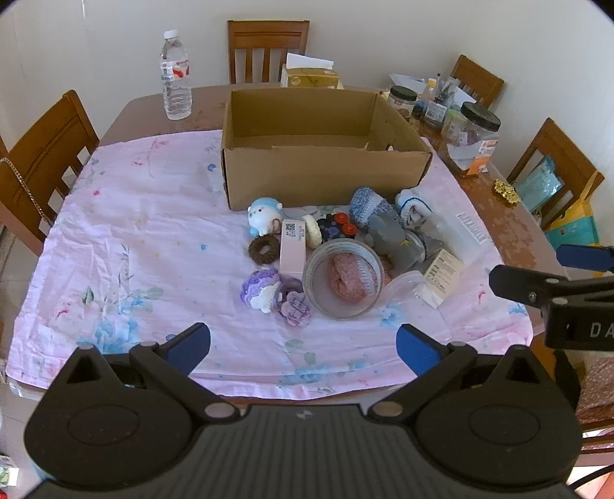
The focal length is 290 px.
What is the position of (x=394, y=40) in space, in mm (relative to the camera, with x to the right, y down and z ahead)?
(479, -1149, 1126)

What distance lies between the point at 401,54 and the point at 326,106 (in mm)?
1184

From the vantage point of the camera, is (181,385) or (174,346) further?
(174,346)

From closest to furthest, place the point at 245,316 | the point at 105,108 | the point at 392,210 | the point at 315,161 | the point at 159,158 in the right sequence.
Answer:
1. the point at 245,316
2. the point at 315,161
3. the point at 392,210
4. the point at 159,158
5. the point at 105,108

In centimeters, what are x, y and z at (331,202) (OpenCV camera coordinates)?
(4.1, -8.4, 41.9)

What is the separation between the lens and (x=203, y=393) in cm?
6.5

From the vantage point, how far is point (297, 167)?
1.150ft

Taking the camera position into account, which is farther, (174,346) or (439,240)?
(439,240)

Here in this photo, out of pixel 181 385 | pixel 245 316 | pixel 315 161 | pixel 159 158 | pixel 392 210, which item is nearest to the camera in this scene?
pixel 181 385

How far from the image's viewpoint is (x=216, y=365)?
270 millimetres

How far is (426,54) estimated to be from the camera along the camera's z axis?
118.9cm

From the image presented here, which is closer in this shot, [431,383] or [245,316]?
[431,383]

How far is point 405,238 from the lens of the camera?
0.320 m

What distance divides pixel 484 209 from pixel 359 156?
0.310 m

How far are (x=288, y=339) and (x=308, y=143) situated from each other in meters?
0.381

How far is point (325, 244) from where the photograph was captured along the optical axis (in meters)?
0.296

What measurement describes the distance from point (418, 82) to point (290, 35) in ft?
2.327

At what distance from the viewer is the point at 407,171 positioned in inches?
15.10

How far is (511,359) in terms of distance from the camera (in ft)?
0.230

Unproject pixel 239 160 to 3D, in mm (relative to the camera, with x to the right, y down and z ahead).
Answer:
(-78, -120, 329)

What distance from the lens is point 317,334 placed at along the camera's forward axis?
30.6cm

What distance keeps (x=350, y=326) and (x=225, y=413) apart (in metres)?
0.269

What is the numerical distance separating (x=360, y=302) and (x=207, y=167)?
33.7cm
